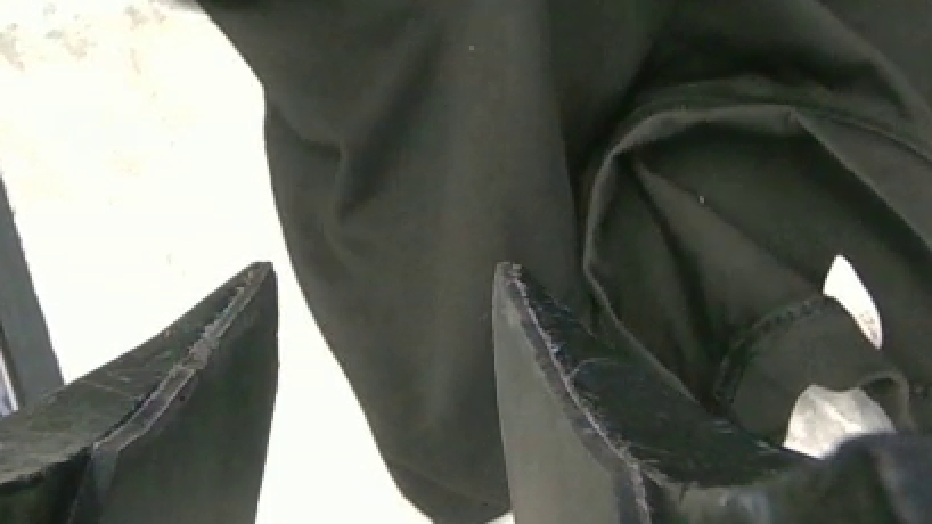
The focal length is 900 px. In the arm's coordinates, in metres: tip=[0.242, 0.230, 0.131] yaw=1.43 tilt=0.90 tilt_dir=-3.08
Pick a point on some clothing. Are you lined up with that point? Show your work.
Clothing: at (789, 28)
Spot straight below the gripper: (472, 249)
Offset right in the image ≈ 0.076 m
Offset up in the image ≈ 0.055 m
Image right, in the arm's axes = (cos(yaw), sin(yaw)) = (cos(1.43), sin(1.43)) = (0.140, 0.990)
Image up, in the arm's axes = (-sin(yaw), cos(yaw)) = (-0.990, 0.140)
Move = offset right × image right + offset up × image up = 0.076 × (0.140, 0.990) + 0.055 × (-0.990, 0.140) = (-0.044, 0.083) m
New position = tip + move = (0.242, 0.230) + (-0.044, 0.083) = (0.198, 0.313) m
Distance to move = √((-0.044)² + 0.083²) = 0.094 m
Lined up (within 0.02 m)? 0.094 ≥ 0.02, so no
